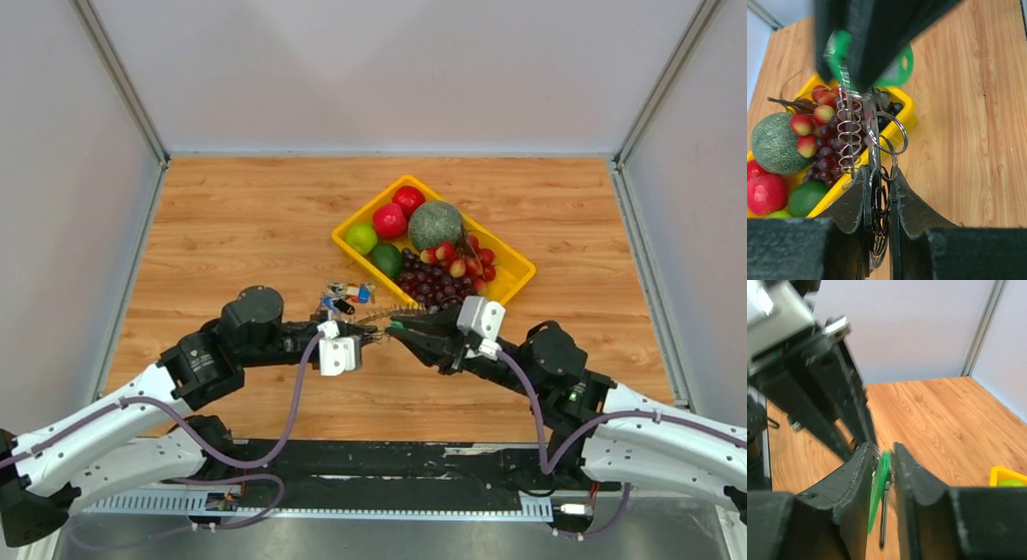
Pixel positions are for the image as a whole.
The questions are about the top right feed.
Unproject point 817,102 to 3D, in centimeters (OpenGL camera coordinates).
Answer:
(-12.8, 7.0, -46.6)

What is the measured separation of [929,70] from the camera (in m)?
0.464

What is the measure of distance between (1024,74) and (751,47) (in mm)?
767

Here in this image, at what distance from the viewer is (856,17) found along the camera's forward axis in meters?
0.082

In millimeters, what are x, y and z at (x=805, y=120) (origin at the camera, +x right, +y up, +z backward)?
(-134, 31, -412)

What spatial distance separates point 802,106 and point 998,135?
0.326m

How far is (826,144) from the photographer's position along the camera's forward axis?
0.398m

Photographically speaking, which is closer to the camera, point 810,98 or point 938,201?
point 938,201

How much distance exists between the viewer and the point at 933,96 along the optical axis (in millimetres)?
441

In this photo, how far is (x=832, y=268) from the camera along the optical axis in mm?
32

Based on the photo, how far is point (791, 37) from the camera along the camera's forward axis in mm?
750

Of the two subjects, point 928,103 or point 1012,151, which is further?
point 928,103

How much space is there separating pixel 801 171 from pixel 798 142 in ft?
0.350

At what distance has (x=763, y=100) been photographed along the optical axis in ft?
2.304

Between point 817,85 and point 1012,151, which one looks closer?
point 1012,151

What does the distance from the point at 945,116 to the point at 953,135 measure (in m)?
0.037

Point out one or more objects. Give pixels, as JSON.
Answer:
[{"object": "small silver metal keys", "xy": [849, 129]}, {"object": "thin metal keyring", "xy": [880, 201]}]

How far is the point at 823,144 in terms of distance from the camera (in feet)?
1.303
